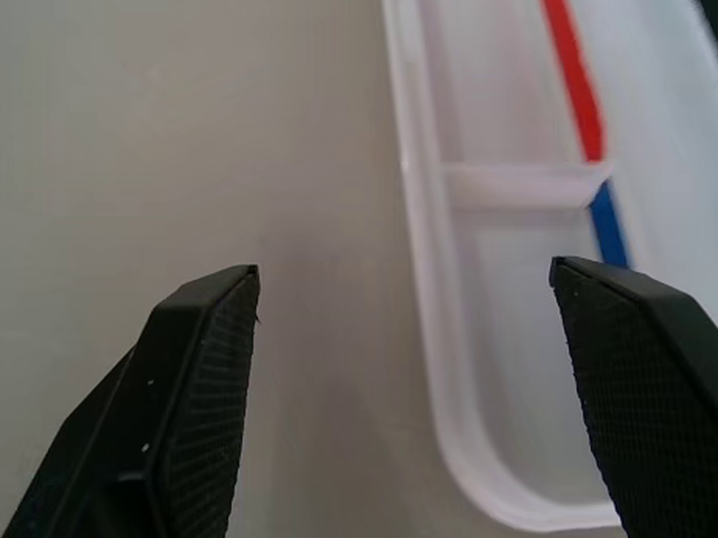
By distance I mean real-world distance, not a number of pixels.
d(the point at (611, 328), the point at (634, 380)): 0.3 in
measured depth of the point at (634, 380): 2.9 in
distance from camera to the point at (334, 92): 6.1 in
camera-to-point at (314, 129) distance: 5.9 in
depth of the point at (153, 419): 2.5 in
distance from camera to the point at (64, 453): 2.4 in
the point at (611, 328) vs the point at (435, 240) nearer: the point at (611, 328)
